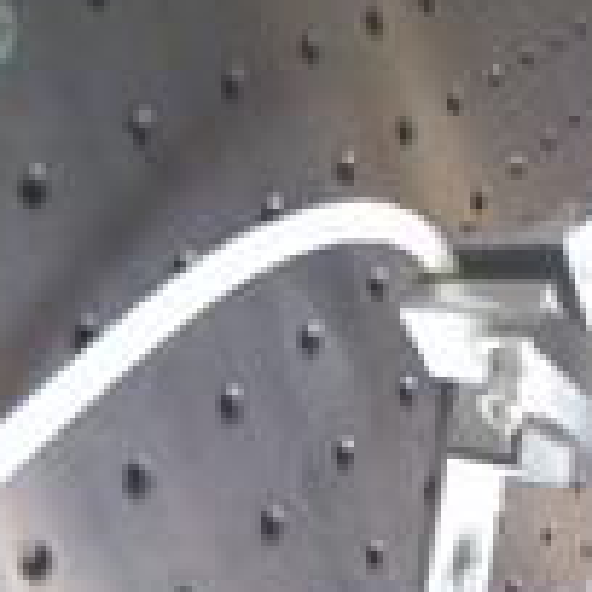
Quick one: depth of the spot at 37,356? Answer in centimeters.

approx. 11 centimeters

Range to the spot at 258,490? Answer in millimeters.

approx. 136 millimeters

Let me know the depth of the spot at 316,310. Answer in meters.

approx. 0.15 meters

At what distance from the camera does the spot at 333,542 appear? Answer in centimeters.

approx. 15 centimeters

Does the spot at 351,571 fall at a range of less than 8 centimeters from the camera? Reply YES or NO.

NO

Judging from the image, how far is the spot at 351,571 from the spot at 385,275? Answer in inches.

approx. 2 inches

